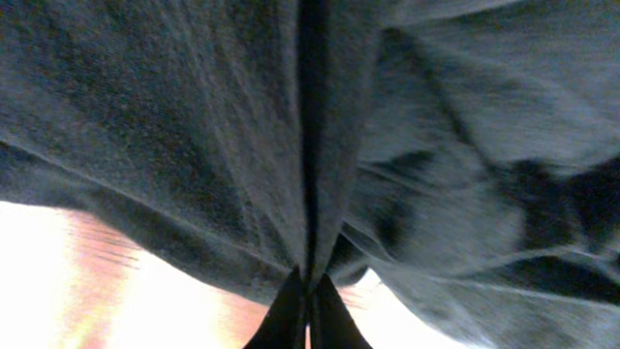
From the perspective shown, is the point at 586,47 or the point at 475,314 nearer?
the point at 586,47

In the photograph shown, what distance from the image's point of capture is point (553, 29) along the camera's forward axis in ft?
0.21

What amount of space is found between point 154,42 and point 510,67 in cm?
9.6

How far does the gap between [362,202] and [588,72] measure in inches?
2.44

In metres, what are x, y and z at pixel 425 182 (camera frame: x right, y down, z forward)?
(0.034, 0.003, 0.091)

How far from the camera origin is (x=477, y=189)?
0.09 m

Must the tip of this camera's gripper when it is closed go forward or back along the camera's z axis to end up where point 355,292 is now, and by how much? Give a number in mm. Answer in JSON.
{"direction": "forward", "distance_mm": 60}

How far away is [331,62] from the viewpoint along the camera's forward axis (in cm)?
8.0

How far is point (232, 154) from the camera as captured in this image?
0.10 metres

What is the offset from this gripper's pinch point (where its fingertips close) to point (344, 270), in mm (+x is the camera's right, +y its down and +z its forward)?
(13, -1, 16)

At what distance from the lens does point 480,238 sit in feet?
0.30

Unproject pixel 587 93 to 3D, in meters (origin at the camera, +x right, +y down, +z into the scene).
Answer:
(0.066, -0.019, 0.073)

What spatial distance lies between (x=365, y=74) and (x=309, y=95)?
0.052 feet

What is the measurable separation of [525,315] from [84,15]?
0.568 ft

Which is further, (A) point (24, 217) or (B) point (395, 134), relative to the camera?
(A) point (24, 217)

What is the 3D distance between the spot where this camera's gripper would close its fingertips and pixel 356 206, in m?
0.03

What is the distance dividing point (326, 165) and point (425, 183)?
29 millimetres

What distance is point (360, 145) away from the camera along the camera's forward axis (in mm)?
90

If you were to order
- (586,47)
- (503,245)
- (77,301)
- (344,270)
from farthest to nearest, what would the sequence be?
(77,301) → (344,270) → (503,245) → (586,47)

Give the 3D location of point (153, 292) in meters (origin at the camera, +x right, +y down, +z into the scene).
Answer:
(-0.098, 0.076, 0.200)

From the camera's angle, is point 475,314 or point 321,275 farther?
point 475,314

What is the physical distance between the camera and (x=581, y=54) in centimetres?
6.8

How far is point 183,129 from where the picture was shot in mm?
107

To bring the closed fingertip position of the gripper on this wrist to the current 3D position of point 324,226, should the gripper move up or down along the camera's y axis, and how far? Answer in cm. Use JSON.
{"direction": "up", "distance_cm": 1.8}

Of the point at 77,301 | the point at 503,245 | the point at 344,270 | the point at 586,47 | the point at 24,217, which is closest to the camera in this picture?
the point at 586,47

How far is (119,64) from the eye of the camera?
3.98 inches
